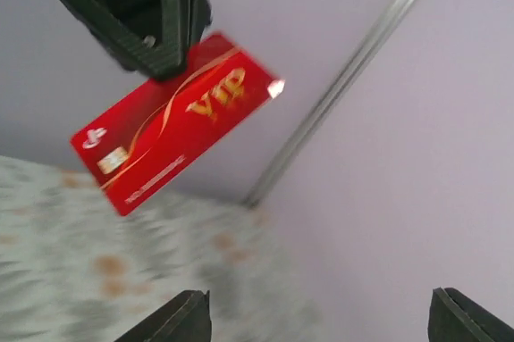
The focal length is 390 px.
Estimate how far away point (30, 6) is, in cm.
52.2
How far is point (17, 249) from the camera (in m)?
0.48
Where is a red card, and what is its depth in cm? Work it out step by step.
Position in the image: (159, 128)
Edge pixels: (96, 178), (249, 56)
Apparent size = sqrt((249 - 96)^2 + (178 - 56)^2) = 196 px
Real size: about 8.1 cm
Distance = focal length * real size / apparent size = 390 * 8.1 / 196 = 16.1 cm
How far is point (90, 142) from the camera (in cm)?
16.1
